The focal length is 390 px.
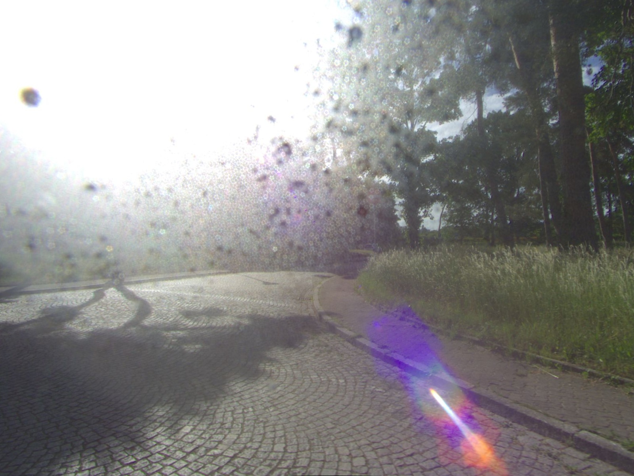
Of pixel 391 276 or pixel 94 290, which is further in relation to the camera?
pixel 94 290

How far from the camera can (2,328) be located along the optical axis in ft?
23.8

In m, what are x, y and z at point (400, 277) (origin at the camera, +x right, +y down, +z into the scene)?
(2.02, 0.92, 9.26)

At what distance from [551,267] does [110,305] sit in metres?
9.88

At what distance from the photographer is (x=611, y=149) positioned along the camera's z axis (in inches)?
1430

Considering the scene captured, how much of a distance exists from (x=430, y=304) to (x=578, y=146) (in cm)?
559

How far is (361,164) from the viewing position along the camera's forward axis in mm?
16419

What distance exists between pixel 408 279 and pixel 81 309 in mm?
7678

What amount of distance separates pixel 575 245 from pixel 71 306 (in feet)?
40.7

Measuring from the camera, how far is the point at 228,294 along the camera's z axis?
39.3 feet

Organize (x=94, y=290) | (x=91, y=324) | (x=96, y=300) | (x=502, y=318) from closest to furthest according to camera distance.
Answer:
(x=502, y=318)
(x=91, y=324)
(x=96, y=300)
(x=94, y=290)

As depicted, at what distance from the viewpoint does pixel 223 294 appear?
12.0 meters

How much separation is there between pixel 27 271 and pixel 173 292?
383 inches

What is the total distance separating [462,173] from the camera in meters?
16.2

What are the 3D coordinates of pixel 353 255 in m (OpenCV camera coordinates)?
(3.54, 1.59, 37.65)

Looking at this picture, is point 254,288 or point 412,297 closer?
point 412,297

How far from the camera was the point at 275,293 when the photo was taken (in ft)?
40.0

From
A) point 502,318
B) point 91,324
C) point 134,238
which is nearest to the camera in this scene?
point 502,318

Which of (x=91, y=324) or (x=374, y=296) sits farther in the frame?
(x=374, y=296)

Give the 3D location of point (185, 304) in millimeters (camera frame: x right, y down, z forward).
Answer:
(-3341, 1634, 9989)

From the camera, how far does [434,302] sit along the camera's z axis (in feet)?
24.7

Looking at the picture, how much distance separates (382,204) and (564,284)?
8.05 meters

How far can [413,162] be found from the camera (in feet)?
59.7
